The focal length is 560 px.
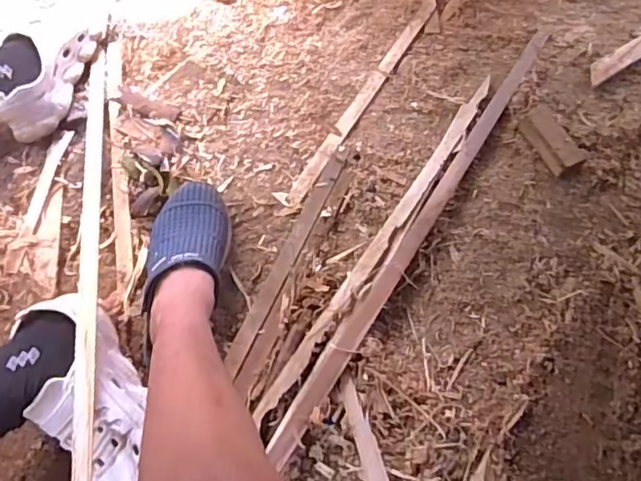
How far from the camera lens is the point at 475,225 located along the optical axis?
0.810m

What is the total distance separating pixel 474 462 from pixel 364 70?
0.605 m

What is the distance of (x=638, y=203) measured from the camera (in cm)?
81.0

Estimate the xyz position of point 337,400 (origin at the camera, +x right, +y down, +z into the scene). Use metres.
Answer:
(0.021, 0.188, 0.691)

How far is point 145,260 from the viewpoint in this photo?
770 mm

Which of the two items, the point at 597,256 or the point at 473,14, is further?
the point at 473,14

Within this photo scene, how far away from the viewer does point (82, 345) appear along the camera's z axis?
0.627m

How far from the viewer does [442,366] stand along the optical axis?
727 mm

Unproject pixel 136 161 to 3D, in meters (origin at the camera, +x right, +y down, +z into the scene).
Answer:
(-0.270, -0.119, 0.814)

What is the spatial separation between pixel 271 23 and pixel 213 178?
1.103 feet

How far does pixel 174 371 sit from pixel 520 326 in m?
0.467

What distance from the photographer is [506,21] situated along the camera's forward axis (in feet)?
3.184

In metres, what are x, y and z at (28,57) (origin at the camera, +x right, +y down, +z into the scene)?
(-0.456, -0.288, 0.851)

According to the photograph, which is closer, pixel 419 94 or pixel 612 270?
pixel 612 270

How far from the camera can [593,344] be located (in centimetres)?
73.4

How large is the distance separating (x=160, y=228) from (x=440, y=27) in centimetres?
59.0

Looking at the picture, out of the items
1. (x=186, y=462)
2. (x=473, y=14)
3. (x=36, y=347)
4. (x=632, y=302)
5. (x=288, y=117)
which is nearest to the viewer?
(x=186, y=462)

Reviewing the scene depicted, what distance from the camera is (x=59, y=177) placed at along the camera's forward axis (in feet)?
2.755

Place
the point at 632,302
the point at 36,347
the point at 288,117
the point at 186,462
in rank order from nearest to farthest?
the point at 186,462
the point at 36,347
the point at 632,302
the point at 288,117

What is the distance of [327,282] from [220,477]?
420 mm

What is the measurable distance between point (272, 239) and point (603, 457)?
49.0 cm

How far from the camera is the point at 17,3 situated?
1.237 meters
